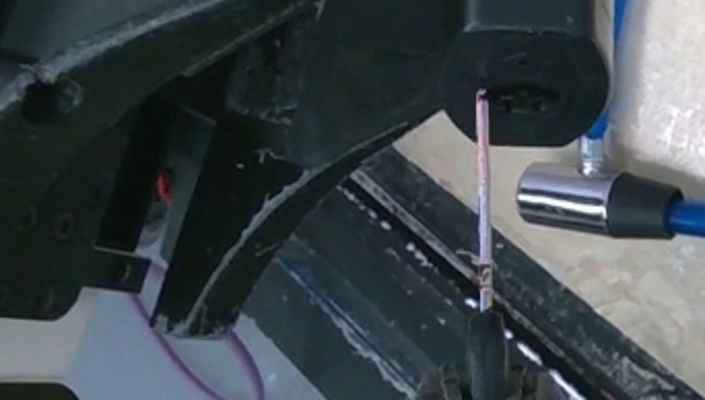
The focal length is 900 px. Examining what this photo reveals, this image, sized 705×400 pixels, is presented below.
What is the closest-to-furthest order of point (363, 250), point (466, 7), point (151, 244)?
point (466, 7) → point (151, 244) → point (363, 250)

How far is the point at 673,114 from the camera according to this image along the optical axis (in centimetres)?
31.2

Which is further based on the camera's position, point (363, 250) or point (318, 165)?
point (363, 250)

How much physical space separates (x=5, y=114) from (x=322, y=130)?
78 mm

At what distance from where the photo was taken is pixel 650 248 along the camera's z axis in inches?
12.99

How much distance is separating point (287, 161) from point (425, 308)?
227 millimetres

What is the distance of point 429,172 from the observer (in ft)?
1.334

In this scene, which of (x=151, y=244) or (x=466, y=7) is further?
(x=151, y=244)

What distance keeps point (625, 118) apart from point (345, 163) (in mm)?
161

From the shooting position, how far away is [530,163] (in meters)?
0.342

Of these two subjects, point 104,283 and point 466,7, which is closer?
point 466,7

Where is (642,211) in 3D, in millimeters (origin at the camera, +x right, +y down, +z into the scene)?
(103, 4, 307)

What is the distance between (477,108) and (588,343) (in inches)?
9.37

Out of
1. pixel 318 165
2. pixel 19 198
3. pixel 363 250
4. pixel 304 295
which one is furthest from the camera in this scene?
pixel 304 295

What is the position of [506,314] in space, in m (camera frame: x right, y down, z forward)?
(0.068, 0.050, 0.387)

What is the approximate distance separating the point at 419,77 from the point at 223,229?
5.7cm

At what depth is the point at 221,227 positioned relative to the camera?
211 millimetres

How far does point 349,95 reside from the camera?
0.661 ft

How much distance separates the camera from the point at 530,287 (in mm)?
376

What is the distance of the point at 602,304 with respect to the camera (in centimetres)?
35.1

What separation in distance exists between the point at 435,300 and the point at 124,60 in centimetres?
29.3

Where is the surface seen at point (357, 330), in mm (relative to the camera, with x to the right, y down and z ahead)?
(4, 65, 451)

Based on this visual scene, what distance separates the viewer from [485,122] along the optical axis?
5.79 inches
